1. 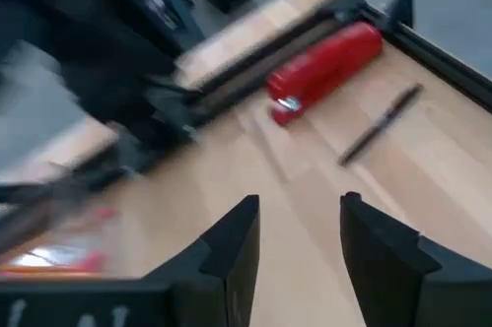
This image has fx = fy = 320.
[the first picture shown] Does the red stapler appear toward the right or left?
Right
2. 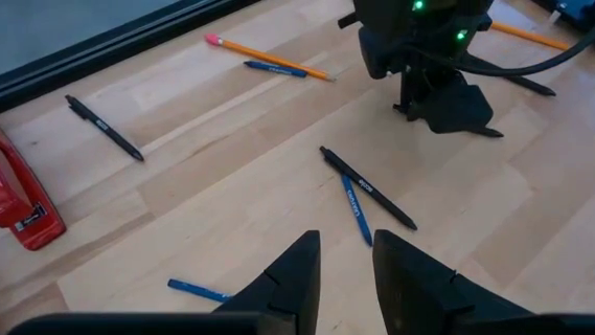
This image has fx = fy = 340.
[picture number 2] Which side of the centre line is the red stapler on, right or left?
Left
